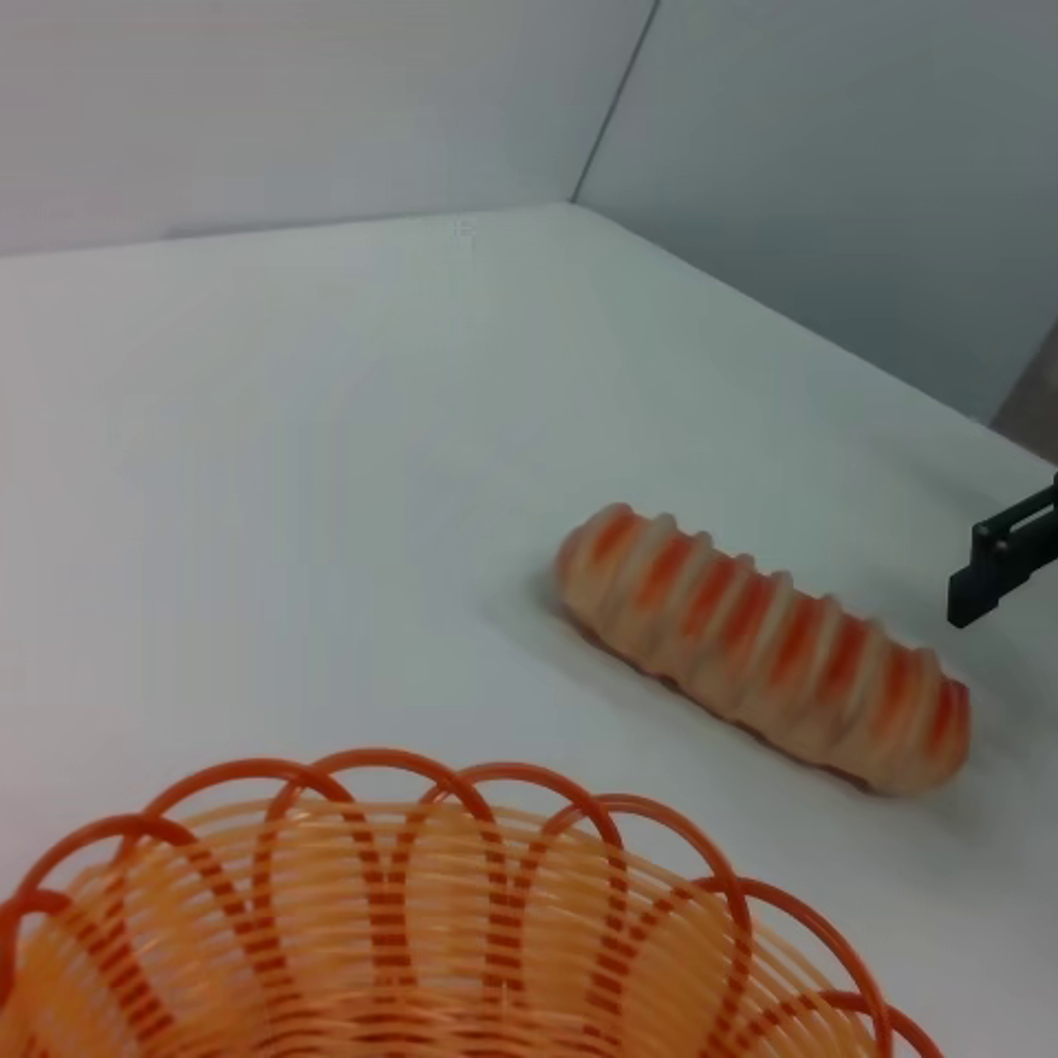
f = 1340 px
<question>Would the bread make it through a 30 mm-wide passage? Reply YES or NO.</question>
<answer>NO</answer>
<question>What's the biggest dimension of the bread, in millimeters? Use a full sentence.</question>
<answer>Physically, the bread is about 142 mm in length.</answer>
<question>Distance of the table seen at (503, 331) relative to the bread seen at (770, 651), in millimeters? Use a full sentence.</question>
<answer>The real-world distance between the bread and the table is approximately 278 mm.</answer>
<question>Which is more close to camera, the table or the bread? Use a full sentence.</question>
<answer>Between the table and the bread, the lens is nearest to the bread.</answer>
